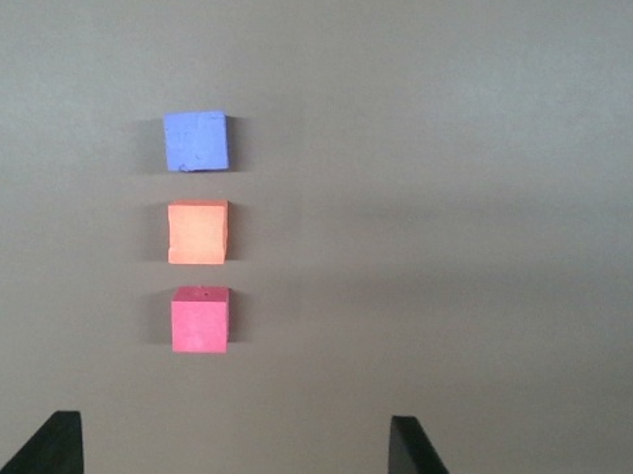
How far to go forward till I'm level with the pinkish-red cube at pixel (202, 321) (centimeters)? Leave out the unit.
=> 40.5
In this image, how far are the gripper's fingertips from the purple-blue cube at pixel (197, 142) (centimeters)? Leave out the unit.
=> 41.4
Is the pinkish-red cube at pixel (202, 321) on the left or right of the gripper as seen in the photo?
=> left
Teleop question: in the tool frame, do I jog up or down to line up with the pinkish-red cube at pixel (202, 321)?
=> down
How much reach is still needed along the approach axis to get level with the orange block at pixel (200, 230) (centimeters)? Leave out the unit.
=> 40.1
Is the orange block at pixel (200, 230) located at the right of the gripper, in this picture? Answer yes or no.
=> No
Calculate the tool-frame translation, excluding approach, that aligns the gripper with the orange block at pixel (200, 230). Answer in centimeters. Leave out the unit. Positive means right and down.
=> [-6.5, -4.6]
